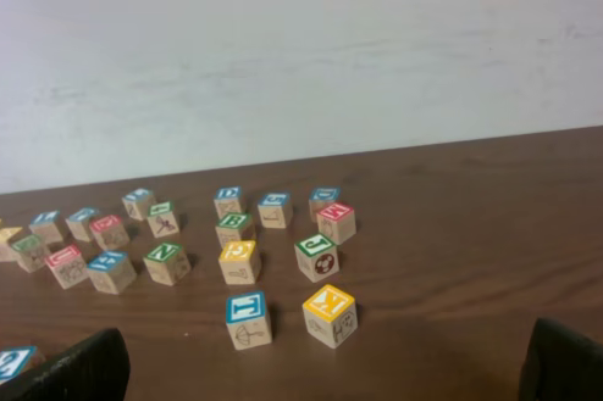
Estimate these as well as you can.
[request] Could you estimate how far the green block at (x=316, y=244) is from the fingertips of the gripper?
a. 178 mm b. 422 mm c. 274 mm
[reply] c.
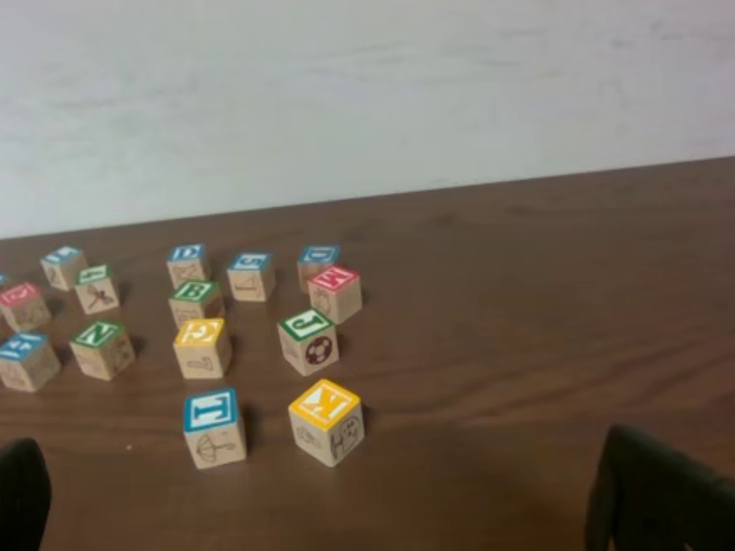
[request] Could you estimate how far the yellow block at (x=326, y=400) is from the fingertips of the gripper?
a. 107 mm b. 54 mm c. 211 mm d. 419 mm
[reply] c.
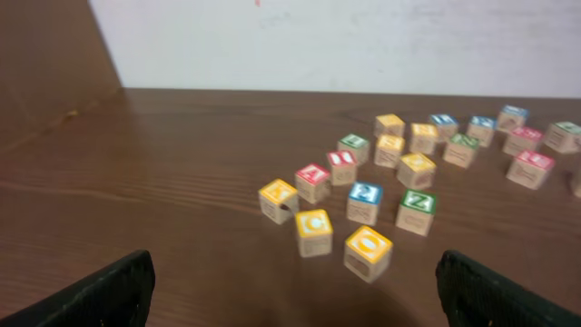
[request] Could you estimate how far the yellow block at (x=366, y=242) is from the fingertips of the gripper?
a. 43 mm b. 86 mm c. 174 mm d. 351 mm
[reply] c.
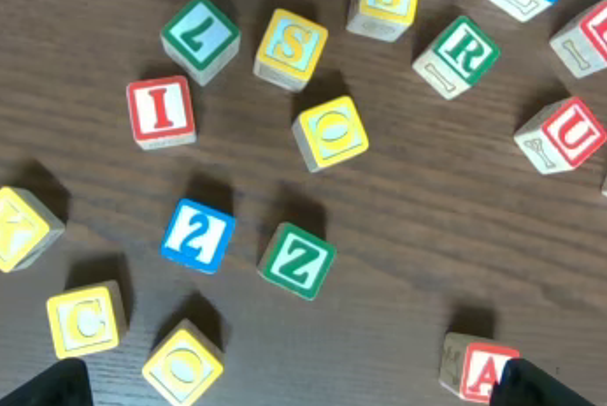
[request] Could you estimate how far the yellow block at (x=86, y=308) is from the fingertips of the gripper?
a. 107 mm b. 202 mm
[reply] b.
